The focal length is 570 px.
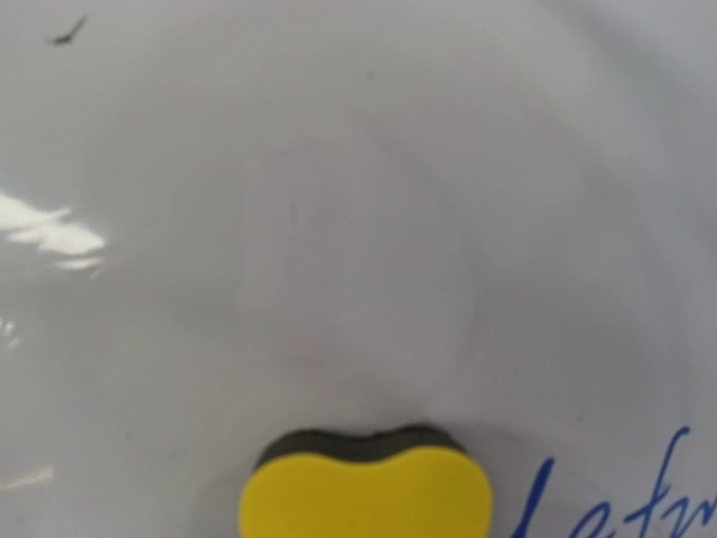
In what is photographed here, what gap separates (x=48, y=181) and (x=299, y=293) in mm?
45

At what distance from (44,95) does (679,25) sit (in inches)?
4.94

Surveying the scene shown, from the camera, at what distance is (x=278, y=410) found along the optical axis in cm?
9.9

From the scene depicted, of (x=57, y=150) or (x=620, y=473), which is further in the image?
(x=620, y=473)

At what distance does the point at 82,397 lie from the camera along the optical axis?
90mm

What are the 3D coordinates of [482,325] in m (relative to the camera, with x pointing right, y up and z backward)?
(0.024, -0.010, -0.104)

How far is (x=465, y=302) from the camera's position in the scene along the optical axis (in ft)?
0.334

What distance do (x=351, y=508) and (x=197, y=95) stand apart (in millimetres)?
68

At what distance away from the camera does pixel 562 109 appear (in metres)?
0.104

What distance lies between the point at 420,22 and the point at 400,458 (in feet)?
0.236

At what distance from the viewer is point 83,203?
86 mm

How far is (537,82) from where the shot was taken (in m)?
0.101

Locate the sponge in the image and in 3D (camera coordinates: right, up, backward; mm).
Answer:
(365, 500), at (2, -36, -86)

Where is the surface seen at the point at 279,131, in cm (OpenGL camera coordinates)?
(-1.2, 2.2, -9.0)

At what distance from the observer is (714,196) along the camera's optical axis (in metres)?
0.112

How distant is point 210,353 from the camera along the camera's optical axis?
0.305ft

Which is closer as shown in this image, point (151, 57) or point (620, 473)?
point (151, 57)
